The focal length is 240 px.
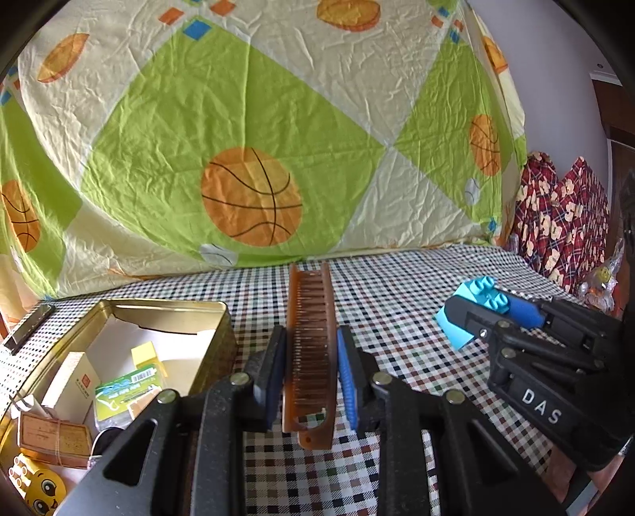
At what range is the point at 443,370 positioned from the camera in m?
0.200

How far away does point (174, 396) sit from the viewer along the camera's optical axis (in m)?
0.065

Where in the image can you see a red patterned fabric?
(564, 222)

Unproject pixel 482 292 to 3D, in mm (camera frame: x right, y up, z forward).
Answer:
(108, -13, 125)

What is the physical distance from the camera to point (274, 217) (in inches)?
14.48

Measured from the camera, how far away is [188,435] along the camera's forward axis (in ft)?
0.202

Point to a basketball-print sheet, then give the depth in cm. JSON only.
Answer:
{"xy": [254, 159], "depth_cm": 32.4}

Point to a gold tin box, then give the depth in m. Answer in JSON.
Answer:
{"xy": [167, 308], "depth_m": 0.239}

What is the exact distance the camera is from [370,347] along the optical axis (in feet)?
0.794

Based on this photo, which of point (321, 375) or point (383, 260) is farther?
point (383, 260)

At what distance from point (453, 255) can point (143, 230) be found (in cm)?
59.1

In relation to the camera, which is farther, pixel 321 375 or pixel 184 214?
pixel 184 214

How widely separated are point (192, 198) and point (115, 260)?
7.75 inches

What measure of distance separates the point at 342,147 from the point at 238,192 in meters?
0.179

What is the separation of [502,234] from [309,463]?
0.699 m

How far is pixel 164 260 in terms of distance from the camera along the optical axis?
14.57 inches

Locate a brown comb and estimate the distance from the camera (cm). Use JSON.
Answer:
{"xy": [312, 337], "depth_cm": 11.5}

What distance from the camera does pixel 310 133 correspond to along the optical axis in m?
0.331

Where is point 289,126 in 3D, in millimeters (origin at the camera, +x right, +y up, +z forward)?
(-31, 217, 318)

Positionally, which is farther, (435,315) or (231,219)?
(231,219)

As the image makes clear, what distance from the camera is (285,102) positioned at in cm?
30.0
